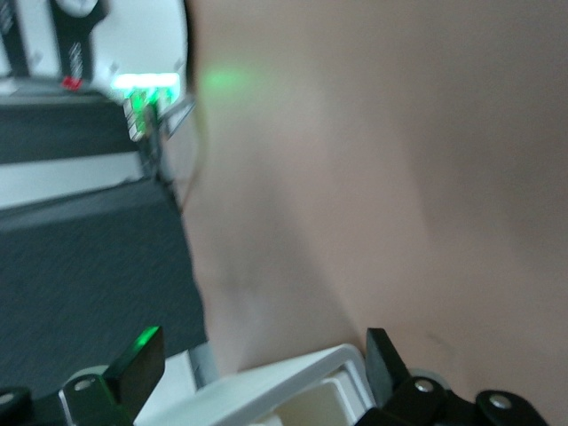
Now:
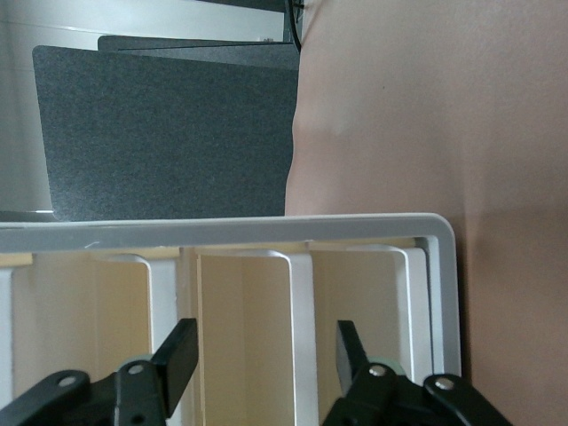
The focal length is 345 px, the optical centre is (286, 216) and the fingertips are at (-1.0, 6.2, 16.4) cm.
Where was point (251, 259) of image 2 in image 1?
out of view
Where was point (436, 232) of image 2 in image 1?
[349, 356]
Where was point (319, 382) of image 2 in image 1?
out of view
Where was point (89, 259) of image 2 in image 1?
out of view
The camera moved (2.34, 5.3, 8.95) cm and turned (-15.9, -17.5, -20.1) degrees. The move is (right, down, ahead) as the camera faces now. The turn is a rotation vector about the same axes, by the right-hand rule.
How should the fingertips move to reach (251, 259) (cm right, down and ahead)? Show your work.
In image 1: out of view, so can't triangulate
Estimated depth ≈ 24.3 cm
Right of the camera = (x − centre x) × depth / focal length = (251 − 286) × 24.3 / 345 = -2.5 cm
Down from the camera = (y − centre y) × depth / focal length = (259 − 216) × 24.3 / 345 = 3.0 cm
Offset = (right, down, depth) − fingertips = (-2.5, 3.0, 24.3) − (-1.0, 6.2, 16.4) = (-1.5, -3.2, 7.9) cm
Would closing now pinch that exact spot? no
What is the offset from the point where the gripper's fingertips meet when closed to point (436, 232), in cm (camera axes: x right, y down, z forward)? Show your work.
In image 1: (349, 356)
Lens distortion: small
Corrected for the turn = (349, 356) rotated by (15.9, 17.5, 20.1) degrees = (418, 293)
Shift in y = 293 − 232 = 61 px
Pixels from centre = 293 − 216 = 77 px
Depth = (focal length × move down − pixels from centre × move ahead) / shift = (345 × 5.3 − 77 × 8.95) / 61 = (1828.5 − 689.15) / 61 = 1139.35 / 61 = 18.7 cm
Right of the camera = (x − centre x) × depth / focal length = (436 − 286) × 18.7 / 345 = 8.1 cm
Down from the camera = (y − centre y) × depth / focal length = (232 − 216) × 18.7 / 345 = 0.9 cm
Offset = (right, down, depth) − fingertips = (8.1, 0.9, 18.7) − (-1.0, 6.2, 16.4) = (9.1, -5.3, 2.3) cm
Would closing now pinch that exact spot? no
